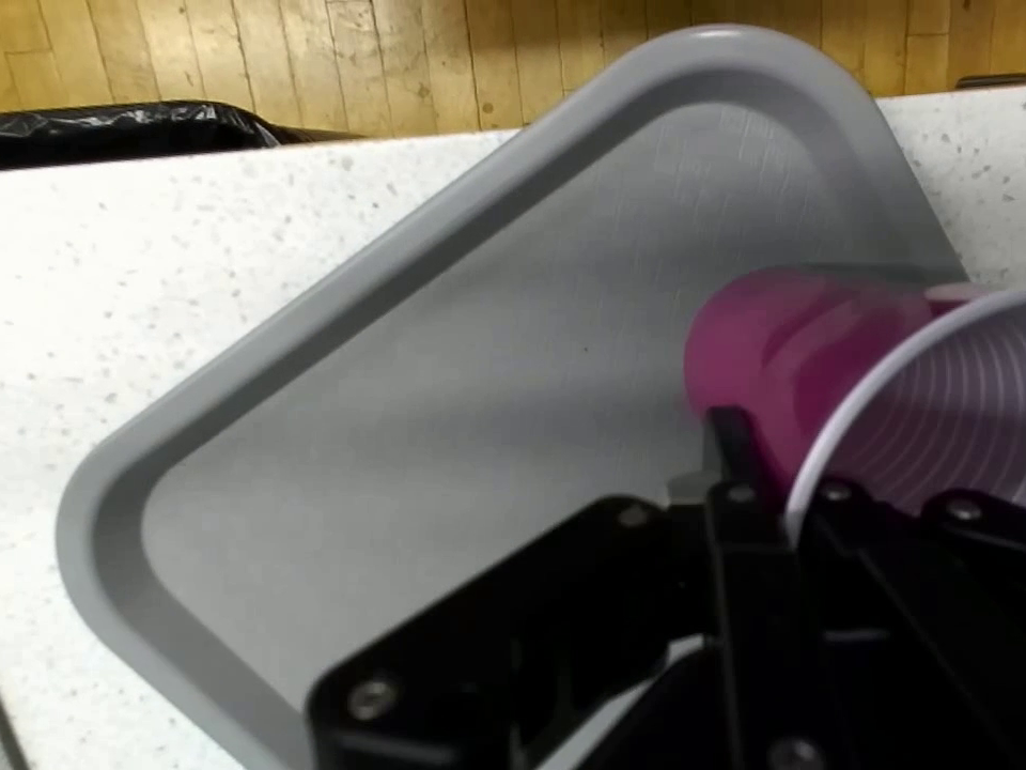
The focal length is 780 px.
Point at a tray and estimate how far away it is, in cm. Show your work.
Location: (450, 399)
Edges: (127, 662), (874, 105)
Span in pixels = sqrt((874 - 127)^2 + (662 - 105)^2) = 932 px
Actual span: about 30.2 cm
Distance from the camera = focal length * actual span / span in pixels = 780 * 30.2 / 932 = 25.3 cm
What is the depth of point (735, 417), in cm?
16.0
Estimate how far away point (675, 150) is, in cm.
23.9
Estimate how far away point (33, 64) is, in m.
0.99
